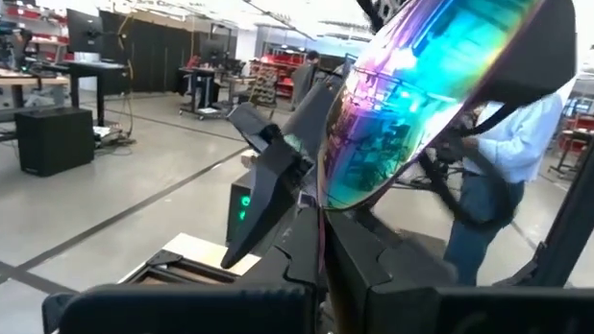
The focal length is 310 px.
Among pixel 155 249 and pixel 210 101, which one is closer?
pixel 155 249

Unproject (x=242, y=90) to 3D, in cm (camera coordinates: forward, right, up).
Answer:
(507.3, -88.3, 124.2)

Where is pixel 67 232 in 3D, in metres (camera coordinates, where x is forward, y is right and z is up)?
(2.091, -1.557, -0.447)

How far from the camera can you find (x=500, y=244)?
8.963 feet

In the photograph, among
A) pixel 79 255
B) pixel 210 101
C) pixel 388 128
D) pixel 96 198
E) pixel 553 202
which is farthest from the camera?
pixel 210 101

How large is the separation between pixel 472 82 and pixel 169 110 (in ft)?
18.812

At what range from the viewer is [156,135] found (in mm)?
4240

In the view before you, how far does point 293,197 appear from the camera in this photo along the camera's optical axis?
23.0cm

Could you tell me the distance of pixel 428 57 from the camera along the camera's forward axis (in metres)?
0.119

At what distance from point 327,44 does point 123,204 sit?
3464 mm

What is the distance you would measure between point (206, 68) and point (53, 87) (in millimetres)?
2318

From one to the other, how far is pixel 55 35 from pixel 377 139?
4557 millimetres

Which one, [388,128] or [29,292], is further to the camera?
[29,292]

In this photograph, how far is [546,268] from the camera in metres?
0.484

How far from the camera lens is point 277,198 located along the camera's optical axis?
8.46 inches

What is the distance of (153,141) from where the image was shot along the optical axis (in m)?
4.014

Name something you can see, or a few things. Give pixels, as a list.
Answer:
- iridescent spoon (421, 90)

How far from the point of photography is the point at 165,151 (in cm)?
375.0
